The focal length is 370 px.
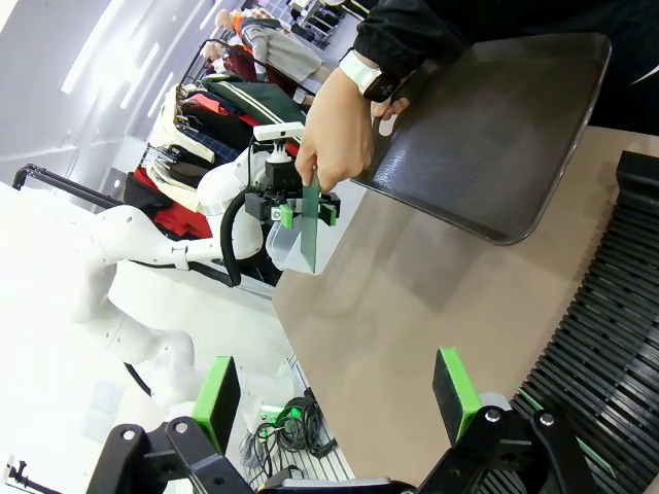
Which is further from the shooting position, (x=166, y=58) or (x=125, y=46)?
(x=166, y=58)

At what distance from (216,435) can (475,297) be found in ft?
1.363

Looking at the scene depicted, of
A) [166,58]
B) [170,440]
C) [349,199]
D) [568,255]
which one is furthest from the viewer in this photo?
[166,58]

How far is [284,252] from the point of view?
3.036 feet

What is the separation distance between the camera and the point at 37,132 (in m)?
2.263

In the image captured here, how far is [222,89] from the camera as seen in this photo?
1.680 metres

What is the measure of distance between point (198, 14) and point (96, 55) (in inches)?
120.18

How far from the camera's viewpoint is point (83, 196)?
1877mm

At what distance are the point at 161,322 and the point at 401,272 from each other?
5.516 ft

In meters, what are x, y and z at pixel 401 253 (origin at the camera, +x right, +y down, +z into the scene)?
(0.121, -0.003, 0.633)

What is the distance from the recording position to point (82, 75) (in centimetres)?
261.8

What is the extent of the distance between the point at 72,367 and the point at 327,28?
666.1 cm

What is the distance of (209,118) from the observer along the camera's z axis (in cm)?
170.8

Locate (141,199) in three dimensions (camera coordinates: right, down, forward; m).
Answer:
(-1.053, -0.313, 1.880)

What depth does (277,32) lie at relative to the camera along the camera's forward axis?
268.5 cm

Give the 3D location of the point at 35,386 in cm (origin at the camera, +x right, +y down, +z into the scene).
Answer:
(-186.8, 83.1, 171.5)

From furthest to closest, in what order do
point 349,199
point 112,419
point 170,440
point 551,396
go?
1. point 112,419
2. point 349,199
3. point 551,396
4. point 170,440

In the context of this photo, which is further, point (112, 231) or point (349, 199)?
point (349, 199)

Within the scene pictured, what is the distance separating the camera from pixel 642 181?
0.869 ft

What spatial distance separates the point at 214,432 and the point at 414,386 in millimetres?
426

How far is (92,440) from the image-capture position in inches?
77.47

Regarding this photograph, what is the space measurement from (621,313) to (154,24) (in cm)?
512.4
